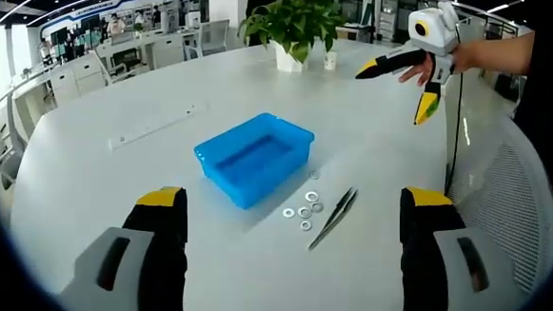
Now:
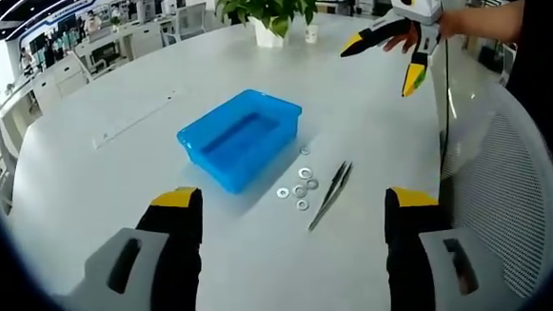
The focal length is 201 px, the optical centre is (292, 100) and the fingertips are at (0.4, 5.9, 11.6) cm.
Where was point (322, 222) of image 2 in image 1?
[323, 242]
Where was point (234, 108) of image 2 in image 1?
[251, 129]
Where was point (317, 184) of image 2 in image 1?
[322, 207]
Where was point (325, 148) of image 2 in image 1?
[333, 174]
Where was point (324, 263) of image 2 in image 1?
[320, 280]
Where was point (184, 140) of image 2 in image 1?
[199, 154]
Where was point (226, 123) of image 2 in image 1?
[241, 142]
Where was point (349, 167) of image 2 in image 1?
[355, 194]
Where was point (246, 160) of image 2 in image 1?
[259, 179]
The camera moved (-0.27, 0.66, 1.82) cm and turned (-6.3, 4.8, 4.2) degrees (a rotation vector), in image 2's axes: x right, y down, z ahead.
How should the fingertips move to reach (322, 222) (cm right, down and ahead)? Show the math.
In image 1: (323, 242)
Lens distortion: too large to triangulate
Depth by eye ≈ 20.5 cm
Right of the camera ≈ 3.6 cm
Down from the camera ≈ 14.5 cm
From the fingertips = (right, down, depth) − fingertips = (3.6, 14.5, 20.5) − (0.4, 5.9, 11.6) = (3.2, 8.6, 8.9) cm
Is that point where the fingertips would close? no
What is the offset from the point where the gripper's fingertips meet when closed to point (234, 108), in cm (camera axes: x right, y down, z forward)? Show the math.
In image 1: (251, 129)
Lens distortion: small
With the camera's turn undone = (251, 129) rotated by (6.3, -4.8, -4.2) degrees = (235, 111)
Shift in y = 111 − 108 = 3 px, too small to triangulate
Depth by eye ≈ 34.4 cm
Right of the camera ≈ -10.1 cm
Down from the camera ≈ 1.5 cm
From the fingertips = (right, down, depth) − fingertips = (-10.1, 1.5, 34.4) − (0.4, 5.9, 11.6) = (-10.5, -4.4, 22.8) cm
Is that point where the fingertips would close? no
